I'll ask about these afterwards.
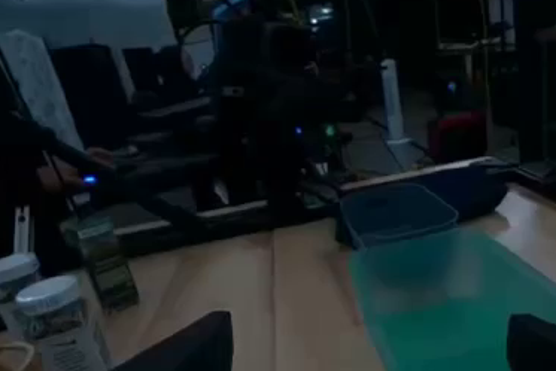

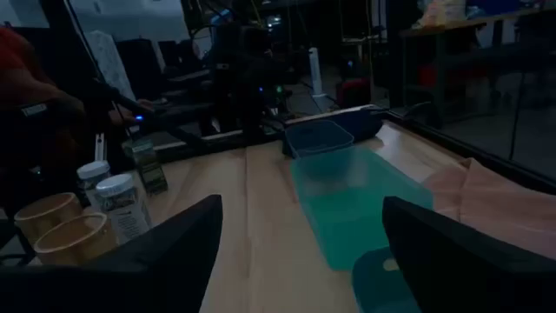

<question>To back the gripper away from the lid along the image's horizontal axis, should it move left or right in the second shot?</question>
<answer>right</answer>
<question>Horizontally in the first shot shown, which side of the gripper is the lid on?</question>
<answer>left</answer>
